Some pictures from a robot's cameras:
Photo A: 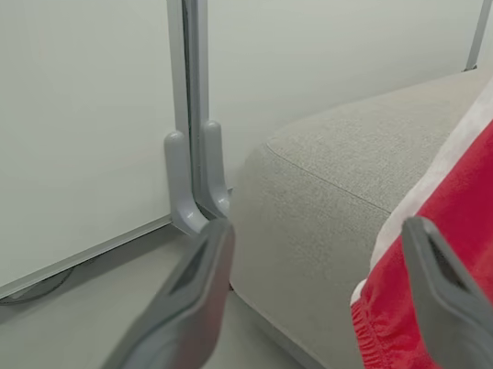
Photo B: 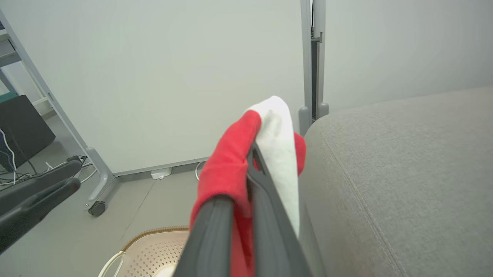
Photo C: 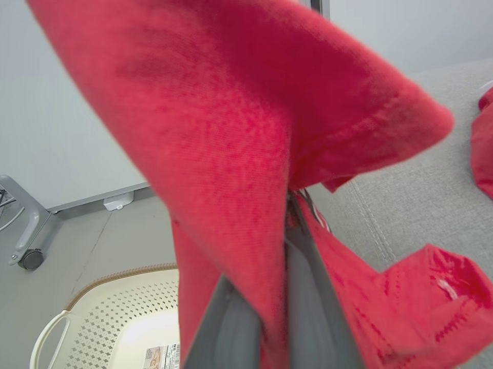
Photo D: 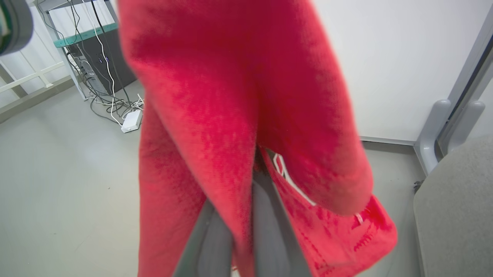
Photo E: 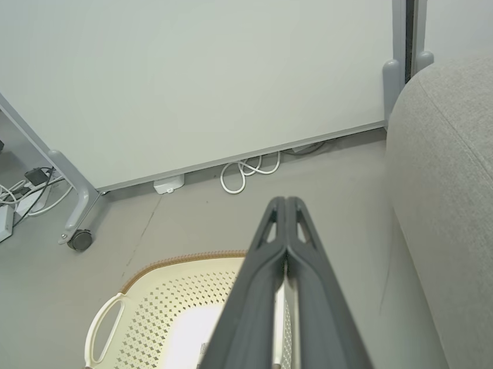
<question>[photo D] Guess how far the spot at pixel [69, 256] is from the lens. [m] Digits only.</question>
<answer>0.588</answer>
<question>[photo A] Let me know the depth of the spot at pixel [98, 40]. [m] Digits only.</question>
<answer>0.673</answer>
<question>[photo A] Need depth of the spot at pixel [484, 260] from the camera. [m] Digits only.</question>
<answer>0.168</answer>
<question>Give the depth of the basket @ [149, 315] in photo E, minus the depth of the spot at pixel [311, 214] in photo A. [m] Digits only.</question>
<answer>0.074</answer>
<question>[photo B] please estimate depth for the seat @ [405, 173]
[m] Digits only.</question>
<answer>0.255</answer>
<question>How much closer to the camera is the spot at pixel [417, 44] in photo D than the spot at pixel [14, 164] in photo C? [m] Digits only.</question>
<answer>0.346</answer>
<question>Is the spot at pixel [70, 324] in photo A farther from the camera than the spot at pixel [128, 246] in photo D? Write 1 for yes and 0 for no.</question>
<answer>1</answer>
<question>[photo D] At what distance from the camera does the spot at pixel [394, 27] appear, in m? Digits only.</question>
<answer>0.445</answer>
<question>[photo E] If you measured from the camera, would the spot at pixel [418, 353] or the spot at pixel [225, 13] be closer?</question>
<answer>spot at pixel [418, 353]</answer>
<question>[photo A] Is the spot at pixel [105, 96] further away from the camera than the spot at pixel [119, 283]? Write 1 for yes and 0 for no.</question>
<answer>0</answer>
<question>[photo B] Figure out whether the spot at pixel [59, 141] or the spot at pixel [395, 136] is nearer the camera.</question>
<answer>spot at pixel [395, 136]</answer>
